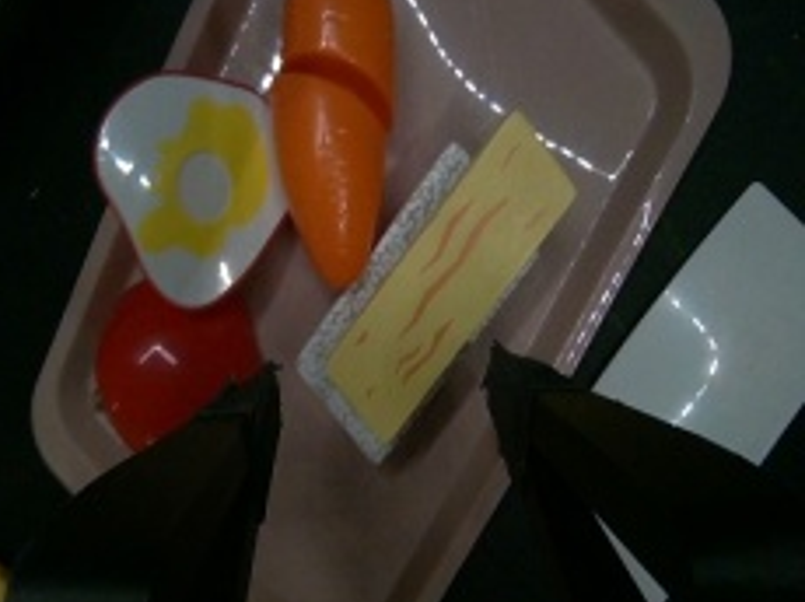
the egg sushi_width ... 3.4 centimeters
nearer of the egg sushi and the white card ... The egg sushi
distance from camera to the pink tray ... 16.8 centimeters
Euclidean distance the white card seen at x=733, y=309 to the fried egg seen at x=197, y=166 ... 17.3 centimeters
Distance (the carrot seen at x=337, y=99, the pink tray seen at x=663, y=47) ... 10.4 centimeters
